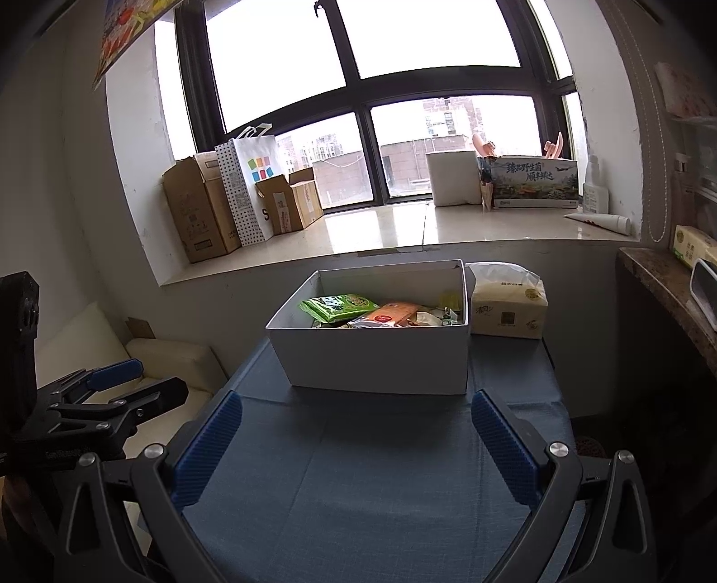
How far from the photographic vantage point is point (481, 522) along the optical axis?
0.188 m

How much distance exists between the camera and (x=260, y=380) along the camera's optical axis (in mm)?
473

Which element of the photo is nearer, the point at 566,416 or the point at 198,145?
the point at 566,416

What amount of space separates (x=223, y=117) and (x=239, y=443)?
1.379 metres

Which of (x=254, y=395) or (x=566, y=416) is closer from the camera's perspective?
(x=566, y=416)

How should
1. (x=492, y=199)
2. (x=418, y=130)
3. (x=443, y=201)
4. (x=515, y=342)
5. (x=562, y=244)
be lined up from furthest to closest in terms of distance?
1. (x=418, y=130)
2. (x=443, y=201)
3. (x=492, y=199)
4. (x=562, y=244)
5. (x=515, y=342)

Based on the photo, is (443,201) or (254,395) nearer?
(254,395)

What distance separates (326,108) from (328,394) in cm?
103.8

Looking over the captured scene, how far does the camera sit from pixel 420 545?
7.22 inches

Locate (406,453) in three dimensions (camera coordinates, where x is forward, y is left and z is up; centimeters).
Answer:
(29.3, -6.0, -19.5)

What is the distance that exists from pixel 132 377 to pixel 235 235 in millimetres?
846

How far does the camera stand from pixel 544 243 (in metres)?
0.473

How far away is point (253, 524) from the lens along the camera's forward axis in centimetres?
22.3

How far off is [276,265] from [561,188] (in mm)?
863

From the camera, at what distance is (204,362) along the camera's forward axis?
2.819 feet

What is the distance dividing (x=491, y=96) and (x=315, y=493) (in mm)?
1247

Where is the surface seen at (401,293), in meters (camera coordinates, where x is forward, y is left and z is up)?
(0.532, -0.083, -0.003)

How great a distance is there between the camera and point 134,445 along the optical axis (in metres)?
0.620

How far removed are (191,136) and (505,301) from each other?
142.2 centimetres

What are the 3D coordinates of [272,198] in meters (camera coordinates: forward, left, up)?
(0.919, 0.304, 0.336)

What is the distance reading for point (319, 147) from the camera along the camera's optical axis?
104.9 cm

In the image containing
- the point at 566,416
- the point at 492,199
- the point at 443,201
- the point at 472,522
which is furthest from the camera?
the point at 443,201

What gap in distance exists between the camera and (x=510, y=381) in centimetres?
34.8
